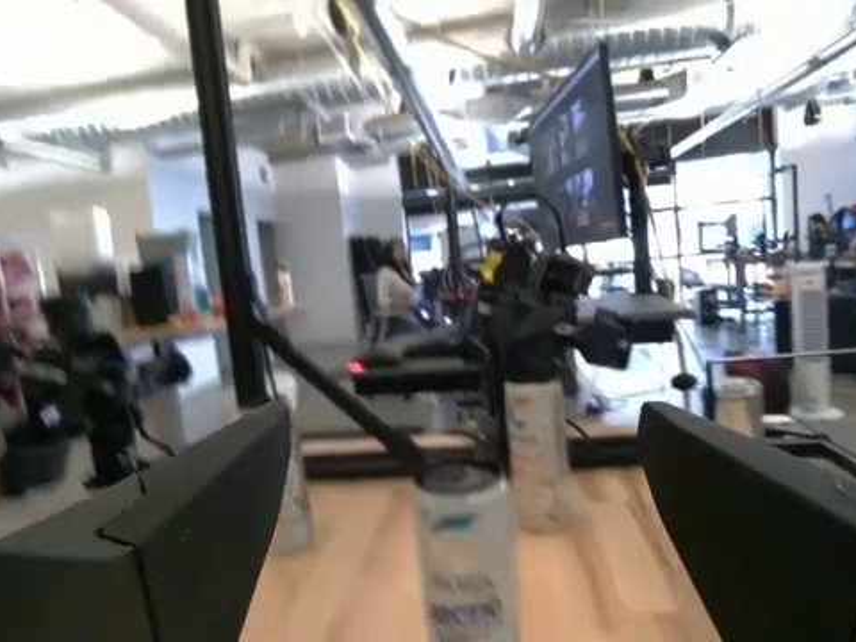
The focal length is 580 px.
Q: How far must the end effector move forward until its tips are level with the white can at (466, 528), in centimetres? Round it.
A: 16 cm
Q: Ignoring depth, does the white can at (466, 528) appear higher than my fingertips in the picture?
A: no
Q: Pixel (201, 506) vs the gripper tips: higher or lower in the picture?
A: lower
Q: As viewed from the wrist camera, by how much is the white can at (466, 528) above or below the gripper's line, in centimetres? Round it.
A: 16 cm down
